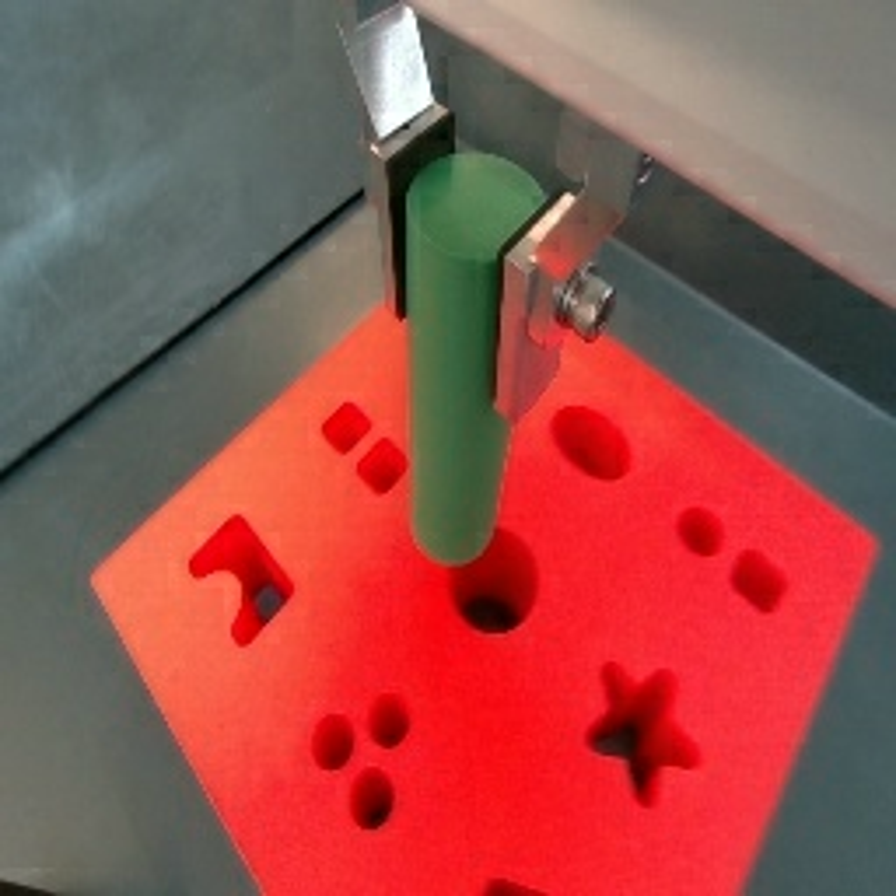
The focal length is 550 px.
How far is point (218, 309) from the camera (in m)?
0.355
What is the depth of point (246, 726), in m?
0.189
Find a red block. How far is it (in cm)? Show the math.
Position in the image: (621, 694)
Endpoints: (103, 603), (855, 603)
Size in pixels = 855 - 103 = 752 px
Real size ≈ 28.9 cm
Depth = focal length · real size / size in pixels = 550 · 28.9 / 752 = 21.1 cm
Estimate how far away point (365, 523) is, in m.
0.226
